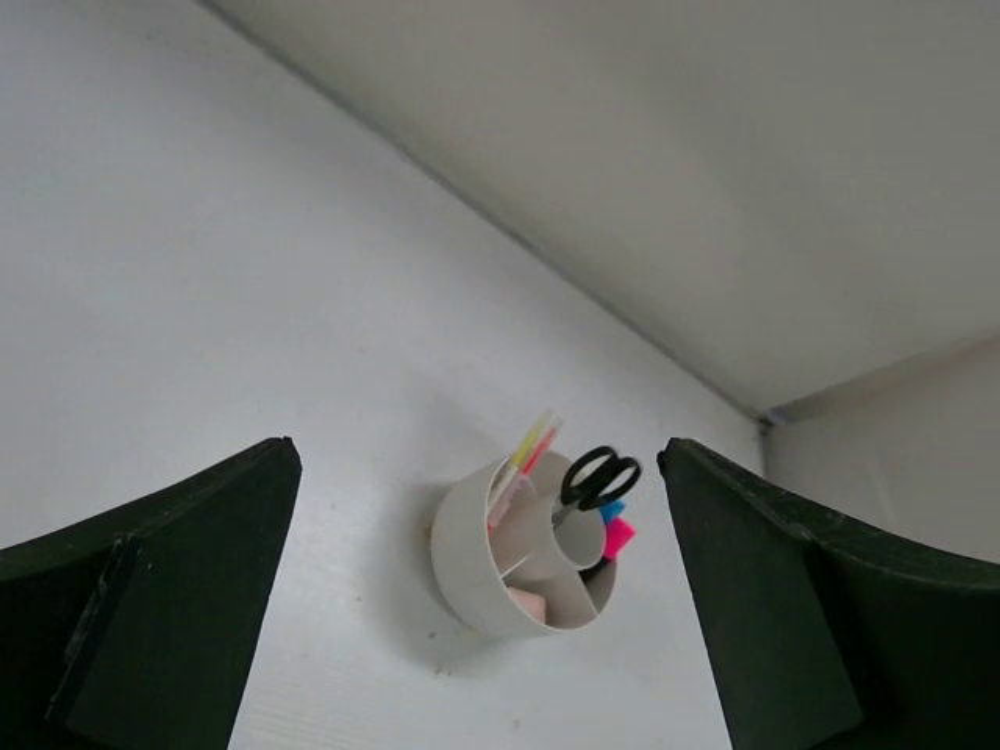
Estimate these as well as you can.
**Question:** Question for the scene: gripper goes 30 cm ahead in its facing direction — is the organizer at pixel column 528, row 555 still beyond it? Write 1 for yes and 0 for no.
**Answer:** 0

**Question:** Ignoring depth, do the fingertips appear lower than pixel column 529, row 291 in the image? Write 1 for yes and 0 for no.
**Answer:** 1.

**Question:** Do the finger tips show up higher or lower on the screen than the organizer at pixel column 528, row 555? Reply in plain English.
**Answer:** The finger tips are higher in the image.

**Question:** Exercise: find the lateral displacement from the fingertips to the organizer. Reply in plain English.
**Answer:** From here, 2.5 cm right.

